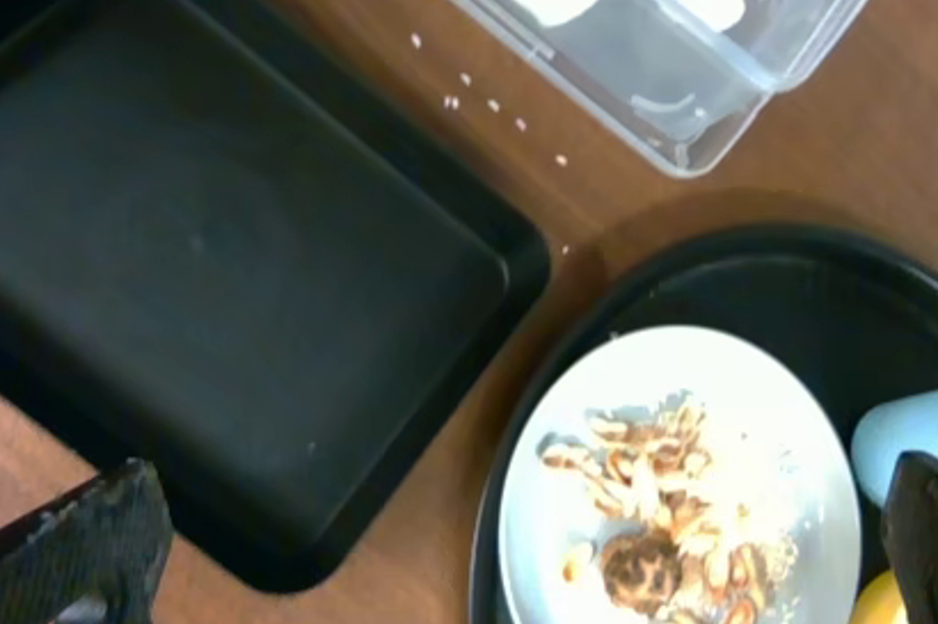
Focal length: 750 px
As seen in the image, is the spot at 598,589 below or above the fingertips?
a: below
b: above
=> a
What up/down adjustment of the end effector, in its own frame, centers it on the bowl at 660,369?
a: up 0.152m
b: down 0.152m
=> b
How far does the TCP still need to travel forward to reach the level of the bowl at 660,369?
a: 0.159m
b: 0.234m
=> b
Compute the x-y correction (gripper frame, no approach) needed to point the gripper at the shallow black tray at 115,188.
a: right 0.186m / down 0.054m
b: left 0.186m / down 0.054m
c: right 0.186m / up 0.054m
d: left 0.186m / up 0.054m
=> b
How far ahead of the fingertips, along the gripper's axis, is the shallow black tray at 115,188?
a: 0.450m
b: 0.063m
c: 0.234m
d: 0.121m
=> c
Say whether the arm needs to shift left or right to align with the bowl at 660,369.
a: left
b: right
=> b
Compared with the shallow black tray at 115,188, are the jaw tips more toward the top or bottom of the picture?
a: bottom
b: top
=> a
